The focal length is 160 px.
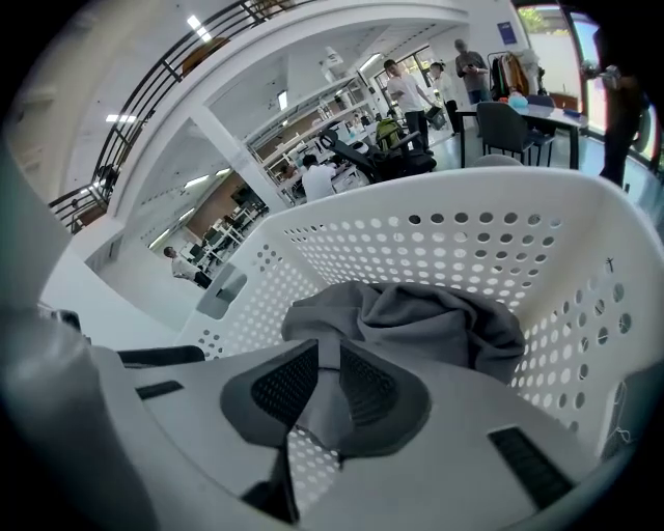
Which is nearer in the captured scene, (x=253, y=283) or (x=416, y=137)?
(x=253, y=283)

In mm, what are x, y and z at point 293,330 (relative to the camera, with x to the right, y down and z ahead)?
(-60, 108, 233)

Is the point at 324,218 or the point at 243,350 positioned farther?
the point at 243,350

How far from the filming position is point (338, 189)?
2.635 m

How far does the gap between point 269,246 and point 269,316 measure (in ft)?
0.393

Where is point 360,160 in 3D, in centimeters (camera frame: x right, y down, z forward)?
(25.2, -86.2, 117.4)

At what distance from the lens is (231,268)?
20.9 cm

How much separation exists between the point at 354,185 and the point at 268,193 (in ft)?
4.781

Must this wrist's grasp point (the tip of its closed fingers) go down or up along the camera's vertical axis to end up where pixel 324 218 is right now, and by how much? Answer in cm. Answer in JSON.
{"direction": "up", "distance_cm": 10.2}

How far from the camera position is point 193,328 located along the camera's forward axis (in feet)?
0.553

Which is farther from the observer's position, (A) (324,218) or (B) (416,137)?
(B) (416,137)

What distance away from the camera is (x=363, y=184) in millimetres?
2544

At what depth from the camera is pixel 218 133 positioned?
144.1cm

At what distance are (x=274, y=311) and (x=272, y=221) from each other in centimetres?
15.1

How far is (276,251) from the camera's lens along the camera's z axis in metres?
0.253

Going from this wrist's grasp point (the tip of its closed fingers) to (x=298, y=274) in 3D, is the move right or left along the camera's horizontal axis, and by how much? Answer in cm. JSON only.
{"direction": "left", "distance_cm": 5.2}

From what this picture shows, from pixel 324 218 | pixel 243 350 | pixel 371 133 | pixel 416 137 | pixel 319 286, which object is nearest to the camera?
pixel 324 218

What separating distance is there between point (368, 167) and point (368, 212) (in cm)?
133.6

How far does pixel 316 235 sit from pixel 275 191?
233.1 cm

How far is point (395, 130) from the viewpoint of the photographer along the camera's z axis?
123.0cm

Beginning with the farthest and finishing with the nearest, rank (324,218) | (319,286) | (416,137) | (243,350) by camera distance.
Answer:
1. (416,137)
2. (319,286)
3. (243,350)
4. (324,218)

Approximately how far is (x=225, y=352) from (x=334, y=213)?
257 mm

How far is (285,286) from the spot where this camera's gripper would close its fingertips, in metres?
0.177

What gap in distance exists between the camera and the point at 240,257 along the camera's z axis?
0.216 m

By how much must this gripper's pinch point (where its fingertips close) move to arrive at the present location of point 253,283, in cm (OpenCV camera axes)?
(-11.4, -1.9, 12.5)

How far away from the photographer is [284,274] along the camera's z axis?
26.6cm

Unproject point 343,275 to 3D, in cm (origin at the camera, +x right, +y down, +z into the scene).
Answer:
(2.0, 2.0, 23.6)
